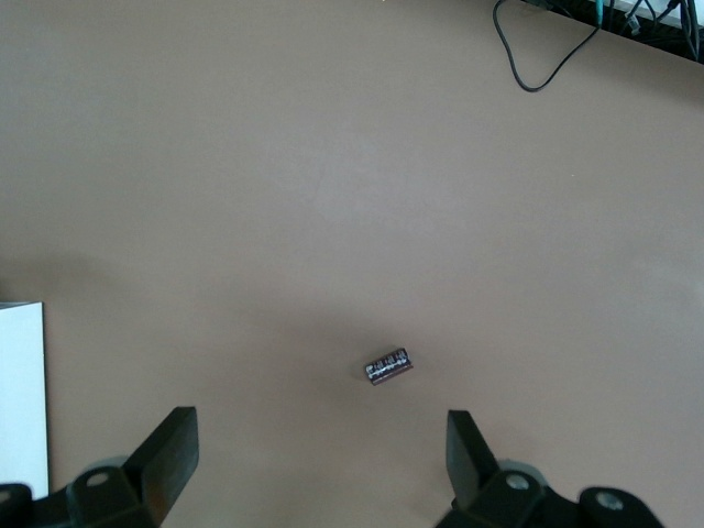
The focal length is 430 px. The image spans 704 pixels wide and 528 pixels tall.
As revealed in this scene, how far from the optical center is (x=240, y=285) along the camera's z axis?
600mm

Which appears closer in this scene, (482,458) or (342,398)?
(482,458)

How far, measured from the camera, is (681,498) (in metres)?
0.617

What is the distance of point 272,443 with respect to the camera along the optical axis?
61.5cm

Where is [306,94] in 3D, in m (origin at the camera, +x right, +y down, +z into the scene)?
(-0.066, -0.235, 0.582)

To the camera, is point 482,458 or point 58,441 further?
point 58,441

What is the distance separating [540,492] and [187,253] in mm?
574

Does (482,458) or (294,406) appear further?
(294,406)

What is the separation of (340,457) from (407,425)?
10.8 centimetres

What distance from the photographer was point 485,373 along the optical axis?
1.992 feet

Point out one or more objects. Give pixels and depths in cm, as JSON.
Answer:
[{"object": "black switch block", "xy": [387, 366], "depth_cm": 58.3}]

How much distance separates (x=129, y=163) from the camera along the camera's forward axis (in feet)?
1.931

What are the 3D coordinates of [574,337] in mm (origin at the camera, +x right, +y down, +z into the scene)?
(314, 102, 603)

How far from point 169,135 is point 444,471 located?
61.7 cm

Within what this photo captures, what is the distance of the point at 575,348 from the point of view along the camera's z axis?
60.4cm

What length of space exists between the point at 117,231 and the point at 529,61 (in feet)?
2.032

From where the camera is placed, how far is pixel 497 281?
23.56 inches

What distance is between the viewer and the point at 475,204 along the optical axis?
0.591 meters
